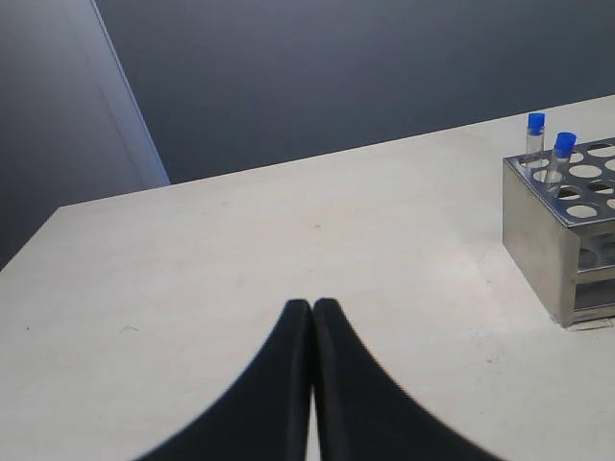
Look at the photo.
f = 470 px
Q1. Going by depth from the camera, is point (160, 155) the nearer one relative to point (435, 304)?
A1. no

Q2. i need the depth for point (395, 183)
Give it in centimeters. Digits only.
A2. 59.3

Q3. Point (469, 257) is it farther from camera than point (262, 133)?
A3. no

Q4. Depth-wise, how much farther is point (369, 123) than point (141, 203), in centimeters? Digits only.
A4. 32.7

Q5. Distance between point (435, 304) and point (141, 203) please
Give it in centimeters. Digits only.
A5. 47.2

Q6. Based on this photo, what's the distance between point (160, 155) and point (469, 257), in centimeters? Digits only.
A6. 77.8

